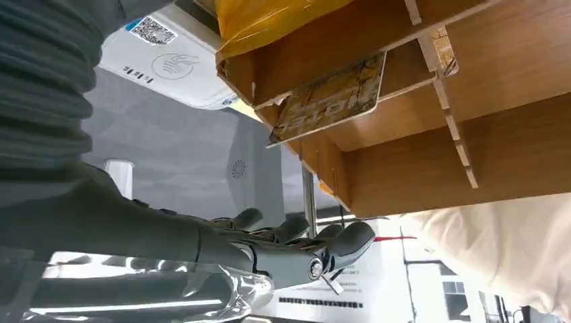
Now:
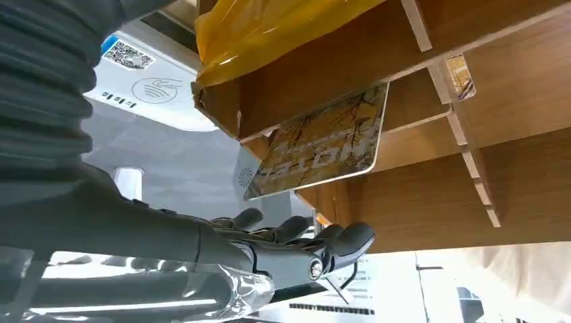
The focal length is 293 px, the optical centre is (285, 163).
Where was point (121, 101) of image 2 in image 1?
[140, 76]
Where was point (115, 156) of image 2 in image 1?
[104, 149]
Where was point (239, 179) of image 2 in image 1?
[232, 171]
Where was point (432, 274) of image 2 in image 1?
[419, 268]
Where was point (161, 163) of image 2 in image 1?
[152, 157]
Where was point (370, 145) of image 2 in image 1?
[372, 94]
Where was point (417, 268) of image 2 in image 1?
[405, 262]
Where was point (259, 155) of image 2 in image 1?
[270, 121]
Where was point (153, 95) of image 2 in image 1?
[170, 70]
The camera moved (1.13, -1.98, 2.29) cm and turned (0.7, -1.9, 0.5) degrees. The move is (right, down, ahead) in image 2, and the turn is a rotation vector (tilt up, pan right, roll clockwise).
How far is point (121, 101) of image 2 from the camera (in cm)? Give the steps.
Match in image 1: (140, 76)
Lens distortion: small
Without the rotation = (140, 76) rotated by (-0.7, 1.9, -0.5) degrees = (152, 82)
Disparity in x = 152 - 121 = 31 px
Pixels from centre = 152 - 285 = -133 px
Depth = (focal length * move right - pixels from centre * move ahead) / disparity = (293 * 1.13 - (-133) * 2.29) / 31 = (331.09 - (-304.57)) / 31 = 635.66 / 31 = 20.5 cm
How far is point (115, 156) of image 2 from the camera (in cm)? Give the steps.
Match in image 1: (104, 149)
Lens distortion: small
Without the rotation = (104, 149) rotated by (-0.7, 1.9, -0.5) degrees = (117, 154)
Disparity in x = 117 - 115 = 2 px, too small to triangulate
Estimated depth ≈ 249.0 cm
